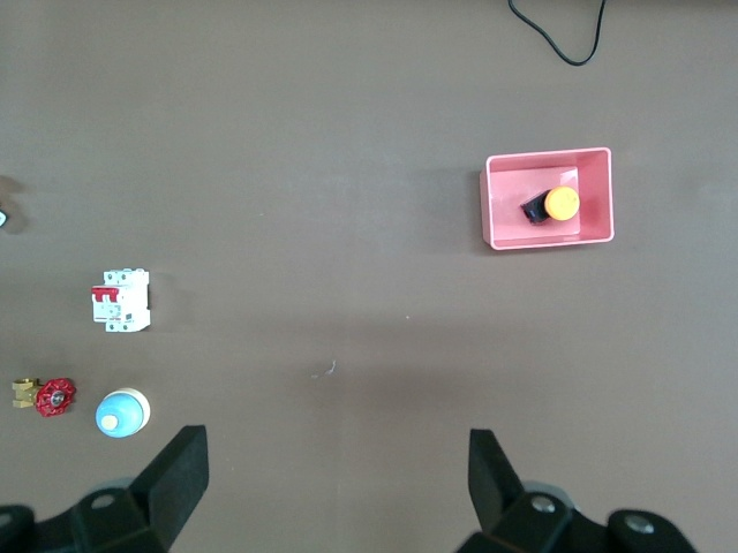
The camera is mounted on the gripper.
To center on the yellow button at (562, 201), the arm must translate right.
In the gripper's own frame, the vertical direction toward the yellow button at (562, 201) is up.
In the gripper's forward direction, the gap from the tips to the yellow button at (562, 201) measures 35.1 centimetres.
